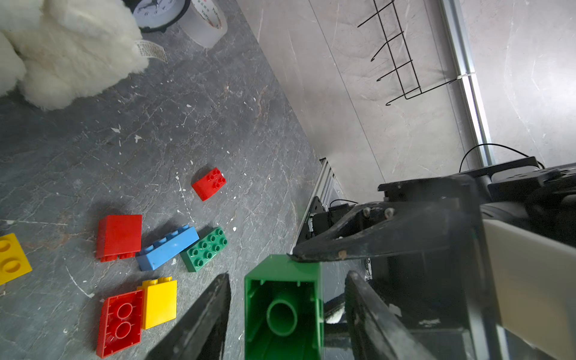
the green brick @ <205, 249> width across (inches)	1.3
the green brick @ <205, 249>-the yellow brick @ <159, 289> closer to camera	yellow brick
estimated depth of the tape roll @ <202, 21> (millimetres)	396
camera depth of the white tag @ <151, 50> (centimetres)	24.3
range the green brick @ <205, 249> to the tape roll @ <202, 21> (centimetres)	39.8
